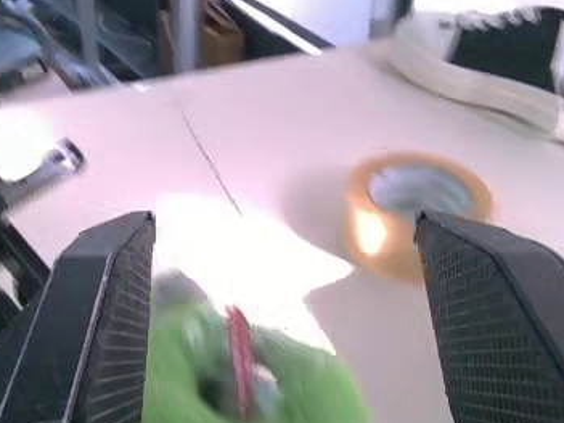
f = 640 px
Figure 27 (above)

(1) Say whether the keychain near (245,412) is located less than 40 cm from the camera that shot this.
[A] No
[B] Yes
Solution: [B]
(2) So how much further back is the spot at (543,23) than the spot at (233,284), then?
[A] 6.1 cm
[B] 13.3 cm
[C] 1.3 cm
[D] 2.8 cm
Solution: [B]
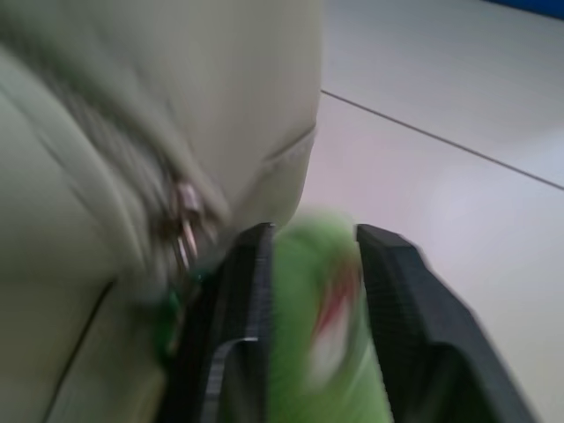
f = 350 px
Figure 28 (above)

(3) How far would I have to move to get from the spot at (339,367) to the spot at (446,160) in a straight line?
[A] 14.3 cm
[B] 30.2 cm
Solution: [A]
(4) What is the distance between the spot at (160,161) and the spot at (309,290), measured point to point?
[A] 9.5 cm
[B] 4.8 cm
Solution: [B]
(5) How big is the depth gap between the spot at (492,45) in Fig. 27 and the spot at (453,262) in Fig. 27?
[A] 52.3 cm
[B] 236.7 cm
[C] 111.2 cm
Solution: [A]
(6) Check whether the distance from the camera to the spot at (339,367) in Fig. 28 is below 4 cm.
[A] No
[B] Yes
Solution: [A]
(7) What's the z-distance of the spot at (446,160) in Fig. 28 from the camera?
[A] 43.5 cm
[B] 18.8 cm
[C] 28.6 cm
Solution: [B]
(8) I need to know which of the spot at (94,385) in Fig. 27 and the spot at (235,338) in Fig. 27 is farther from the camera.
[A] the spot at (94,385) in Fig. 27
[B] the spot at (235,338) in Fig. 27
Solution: [B]
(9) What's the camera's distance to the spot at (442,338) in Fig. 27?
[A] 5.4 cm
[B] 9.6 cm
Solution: [B]
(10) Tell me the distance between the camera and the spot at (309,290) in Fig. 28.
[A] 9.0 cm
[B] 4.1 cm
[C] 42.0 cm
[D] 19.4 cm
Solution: [A]
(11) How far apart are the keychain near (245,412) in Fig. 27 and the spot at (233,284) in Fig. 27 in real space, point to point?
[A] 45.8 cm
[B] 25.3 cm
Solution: [B]
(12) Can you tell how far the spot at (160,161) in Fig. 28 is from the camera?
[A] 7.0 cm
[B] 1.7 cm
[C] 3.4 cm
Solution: [A]
